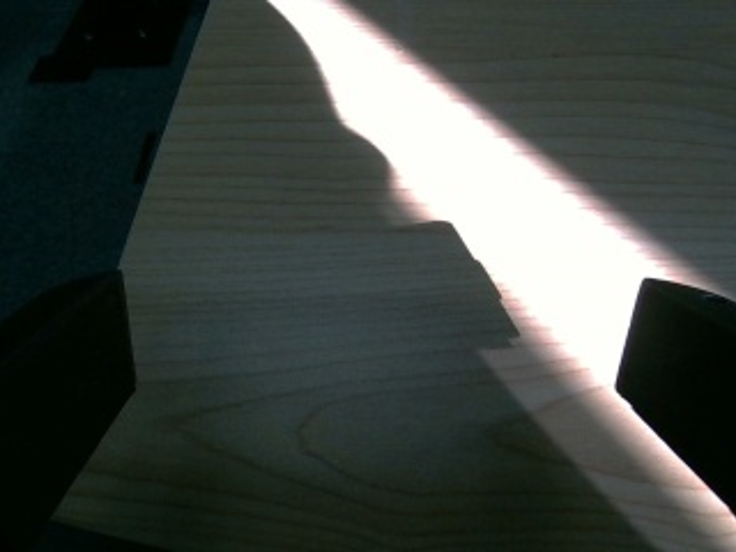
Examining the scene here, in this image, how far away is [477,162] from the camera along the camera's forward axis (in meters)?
0.157

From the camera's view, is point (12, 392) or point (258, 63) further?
point (258, 63)

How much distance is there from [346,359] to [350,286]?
2.1 centimetres

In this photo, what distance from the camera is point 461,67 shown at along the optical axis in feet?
0.595

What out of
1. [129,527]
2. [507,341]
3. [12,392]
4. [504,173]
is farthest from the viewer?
[504,173]

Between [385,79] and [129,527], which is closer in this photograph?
[129,527]

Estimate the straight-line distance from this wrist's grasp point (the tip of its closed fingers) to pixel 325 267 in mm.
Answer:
28

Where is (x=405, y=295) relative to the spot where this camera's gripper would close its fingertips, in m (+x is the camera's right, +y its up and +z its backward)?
(0.009, 0.002, -0.019)

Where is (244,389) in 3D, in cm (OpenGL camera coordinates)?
(-3.0, -2.8, -11.9)

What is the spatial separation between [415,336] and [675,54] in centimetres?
14.6

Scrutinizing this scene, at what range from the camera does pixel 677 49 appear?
0.605 feet

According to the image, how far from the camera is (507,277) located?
0.135m

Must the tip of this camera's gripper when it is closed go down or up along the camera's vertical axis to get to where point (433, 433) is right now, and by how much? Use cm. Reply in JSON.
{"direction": "down", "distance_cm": 2.8}

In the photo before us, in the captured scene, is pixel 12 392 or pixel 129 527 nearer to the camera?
pixel 12 392

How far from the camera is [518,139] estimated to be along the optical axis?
16.2cm

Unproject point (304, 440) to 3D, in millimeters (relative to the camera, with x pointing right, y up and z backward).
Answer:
(-15, -37, -113)

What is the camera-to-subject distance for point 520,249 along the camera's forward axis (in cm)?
14.0

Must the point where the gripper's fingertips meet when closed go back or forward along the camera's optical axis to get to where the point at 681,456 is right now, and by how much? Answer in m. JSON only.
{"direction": "back", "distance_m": 0.033}

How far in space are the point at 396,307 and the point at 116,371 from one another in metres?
0.070

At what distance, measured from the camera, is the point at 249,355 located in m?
0.123

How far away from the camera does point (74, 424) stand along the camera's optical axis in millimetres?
70

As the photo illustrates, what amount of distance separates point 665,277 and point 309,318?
0.093m

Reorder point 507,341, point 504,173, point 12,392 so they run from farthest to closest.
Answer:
point 504,173 → point 507,341 → point 12,392

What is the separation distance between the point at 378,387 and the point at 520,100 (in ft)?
0.367

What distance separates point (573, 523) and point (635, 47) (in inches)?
6.49

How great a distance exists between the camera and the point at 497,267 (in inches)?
5.38

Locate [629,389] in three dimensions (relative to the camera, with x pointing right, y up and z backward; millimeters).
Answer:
(50, -22, -99)
